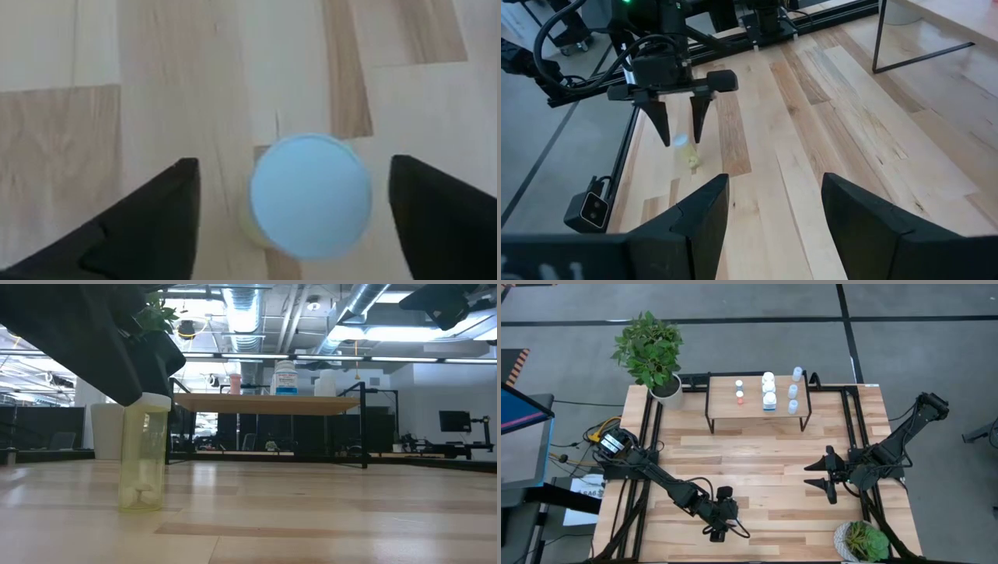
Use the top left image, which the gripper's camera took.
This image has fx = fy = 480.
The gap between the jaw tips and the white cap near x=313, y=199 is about 1 cm.
